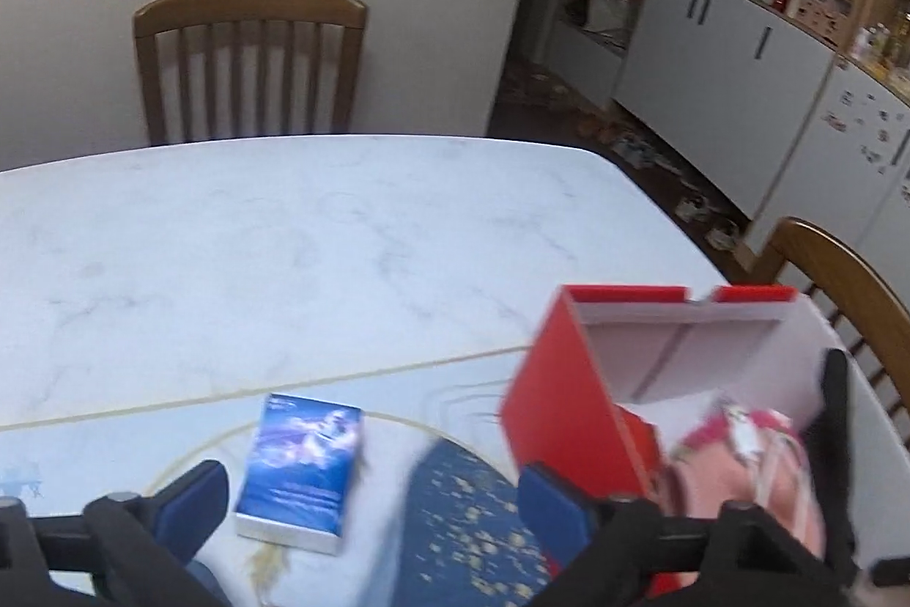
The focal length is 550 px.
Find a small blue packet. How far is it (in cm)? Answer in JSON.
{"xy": [303, 473], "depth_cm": 25.3}
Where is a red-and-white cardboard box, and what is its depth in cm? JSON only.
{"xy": [566, 400], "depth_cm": 23.9}
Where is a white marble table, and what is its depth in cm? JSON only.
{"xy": [170, 254], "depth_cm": 38.0}
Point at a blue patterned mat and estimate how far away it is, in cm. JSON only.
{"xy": [463, 525], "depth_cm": 27.5}
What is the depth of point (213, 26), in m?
0.895
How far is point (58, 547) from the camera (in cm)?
8.4
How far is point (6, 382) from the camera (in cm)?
28.8
